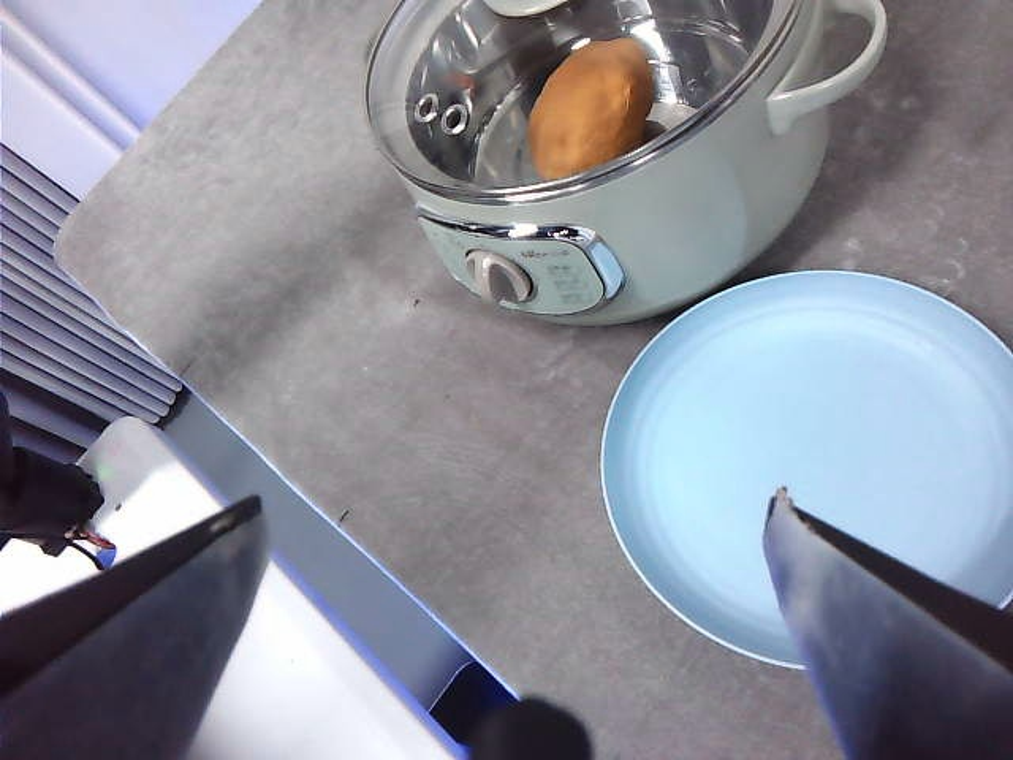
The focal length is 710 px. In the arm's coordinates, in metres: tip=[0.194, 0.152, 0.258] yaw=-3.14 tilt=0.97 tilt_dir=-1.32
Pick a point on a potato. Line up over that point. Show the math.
Potato: at (589, 103)
Where the gripper would land: (693, 703)
Gap right in the picture ~ -0.007 m
Gap up in the picture ~ 0.288 m
Picture right, in the arm's axes = (cos(yaw), sin(yaw)) = (cos(-3.14), sin(-3.14)) = (-1.000, -0.002)
Picture up, in the arm's axes = (-sin(yaw), cos(yaw)) = (0.002, -1.000)
Move = gap right * picture right + gap up * picture up = -0.007 * (-1.000, -0.002) + 0.288 * (0.002, -1.000) = (0.008, -0.288) m
Target = tip + move = (0.194, 0.152) + (0.008, -0.288) = (0.202, -0.136) m
Distance to move = sqrt(0.008**2 + (-0.288)**2) = 0.288 m
Lined up before the move (within 0.02 m)? 0.288 >= 0.02, so no
